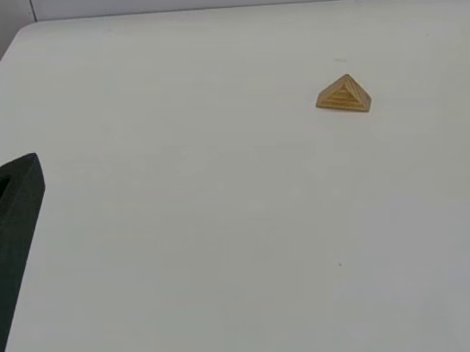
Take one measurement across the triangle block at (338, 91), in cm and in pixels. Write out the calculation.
Real size ≈ 4.1 cm
Endpoints: (322, 90), (368, 94)
Size in the image = sqrt((368 - 322)^2 + (94 - 90)^2) = 46 px
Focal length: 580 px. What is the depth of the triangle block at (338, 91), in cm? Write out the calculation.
Depth = focal length * real size / size in the image = 580 * 4.1 / 46 = 51.7 cm
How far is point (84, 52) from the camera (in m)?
0.65
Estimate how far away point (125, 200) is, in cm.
44.8
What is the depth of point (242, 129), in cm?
51.3
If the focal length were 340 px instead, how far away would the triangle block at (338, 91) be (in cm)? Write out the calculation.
Depth = focal length * real size / size in the image = 340 * 4.1 / 46 = 30.3 cm
